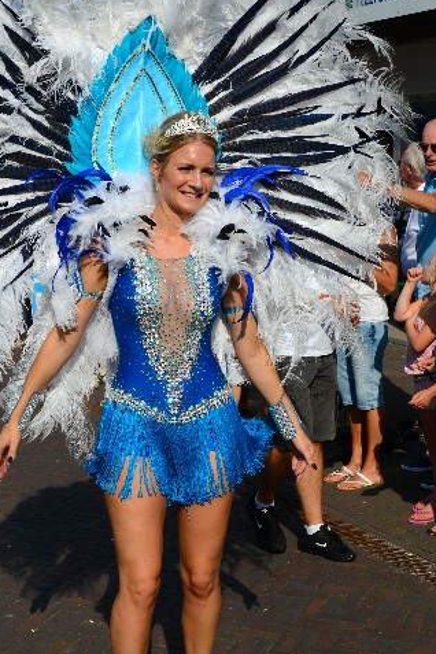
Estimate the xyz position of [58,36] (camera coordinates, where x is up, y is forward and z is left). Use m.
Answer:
(0.98, 3.77, 0.54)

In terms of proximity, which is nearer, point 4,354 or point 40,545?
point 4,354

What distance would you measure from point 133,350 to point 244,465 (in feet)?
1.89

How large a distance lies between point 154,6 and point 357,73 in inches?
31.9

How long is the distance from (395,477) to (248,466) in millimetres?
3439

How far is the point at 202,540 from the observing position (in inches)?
143

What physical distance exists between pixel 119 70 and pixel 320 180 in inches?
30.7

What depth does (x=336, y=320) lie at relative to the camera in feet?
14.4

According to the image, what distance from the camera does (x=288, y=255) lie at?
3.83 meters

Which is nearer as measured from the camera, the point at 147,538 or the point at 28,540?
the point at 147,538

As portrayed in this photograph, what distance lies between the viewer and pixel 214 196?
3.68 meters

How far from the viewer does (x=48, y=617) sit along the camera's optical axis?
4897 millimetres

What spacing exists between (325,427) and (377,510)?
0.75 metres

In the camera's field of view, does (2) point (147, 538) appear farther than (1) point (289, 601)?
No

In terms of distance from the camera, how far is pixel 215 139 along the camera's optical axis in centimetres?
348

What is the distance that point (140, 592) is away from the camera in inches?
139

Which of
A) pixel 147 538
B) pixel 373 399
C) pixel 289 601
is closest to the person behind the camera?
pixel 147 538

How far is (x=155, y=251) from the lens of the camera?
3.52 metres

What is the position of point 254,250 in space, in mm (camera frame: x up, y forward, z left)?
(255, 3706, -121)

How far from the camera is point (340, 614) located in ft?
16.0

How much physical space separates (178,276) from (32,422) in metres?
0.96

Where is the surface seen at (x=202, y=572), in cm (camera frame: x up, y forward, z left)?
(-80, 364, 5)

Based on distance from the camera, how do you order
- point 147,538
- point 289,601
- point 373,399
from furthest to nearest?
1. point 373,399
2. point 289,601
3. point 147,538
